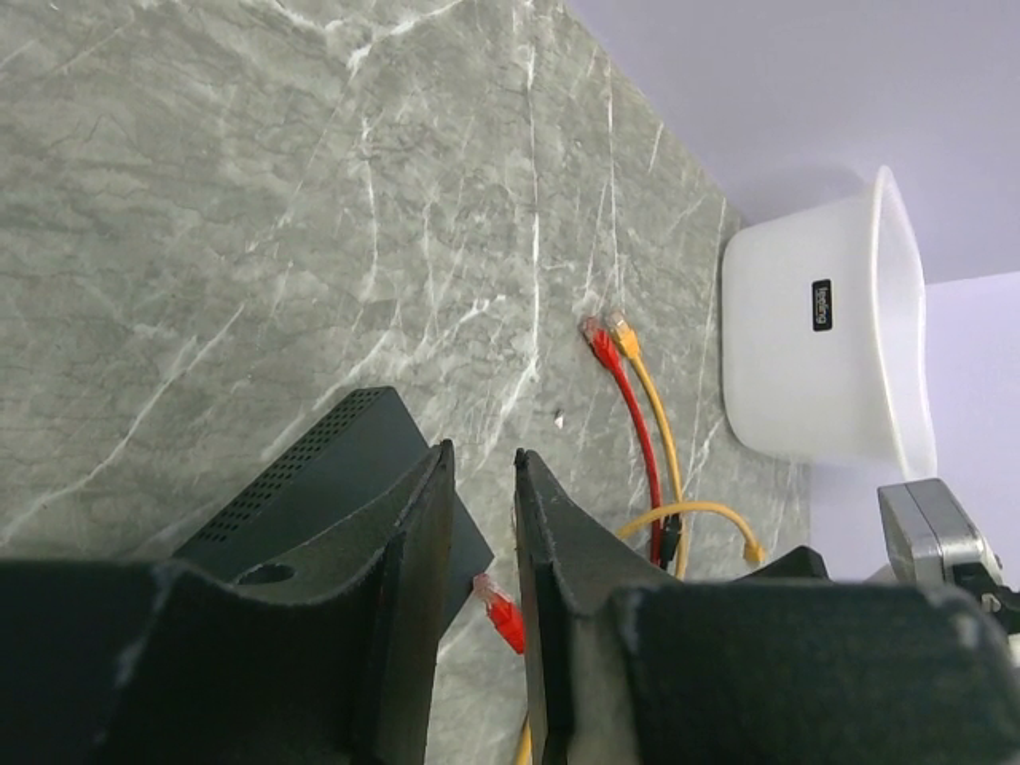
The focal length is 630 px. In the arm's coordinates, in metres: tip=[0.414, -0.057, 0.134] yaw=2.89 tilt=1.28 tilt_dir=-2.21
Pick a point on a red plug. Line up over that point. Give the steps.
Red plug: at (504, 614)
Going straight down, the gripper lands at: (233, 475)
Error right in the image ≈ 0.115 m
Error up in the image ≈ -0.055 m
Image right, in the arm's axes = (cos(yaw), sin(yaw)) = (cos(2.89), sin(2.89)) = (-0.969, 0.249)
Image up, in the arm's axes = (-sin(yaw), cos(yaw)) = (-0.249, -0.969)
Move = error right × image right + error up × image up = 0.115 × (-0.969, 0.249) + (-0.055) × (-0.249, -0.969) = (-0.098, 0.082) m
New position = tip + move = (0.414, -0.057) + (-0.098, 0.082) = (0.316, 0.025) m
Length of the move = √((-0.098)² + 0.082²) = 0.128 m
Lined up to begin with (within 0.02 m)? 0.128 ≥ 0.02, so no
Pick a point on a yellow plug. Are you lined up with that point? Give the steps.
Yellow plug: at (625, 338)
Going straight down, the gripper lands at: (233, 475)
Error right in the image ≈ 0.260 m
Error up in the image ≈ 0.110 m
Image right, in the arm's axes = (cos(yaw), sin(yaw)) = (cos(2.89), sin(2.89)) = (-0.969, 0.249)
Image up, in the arm's axes = (-sin(yaw), cos(yaw)) = (-0.249, -0.969)
Move = error right × image right + error up × image up = 0.260 × (-0.969, 0.249) + 0.110 × (-0.249, -0.969) = (-0.279, -0.042) m
New position = tip + move = (0.414, -0.057) + (-0.279, -0.042) = (0.135, -0.099) m
Length of the move = √((-0.279)² + (-0.042)²) = 0.282 m
Lined up (within 0.02 m)? 0.282 ≥ 0.02, so no
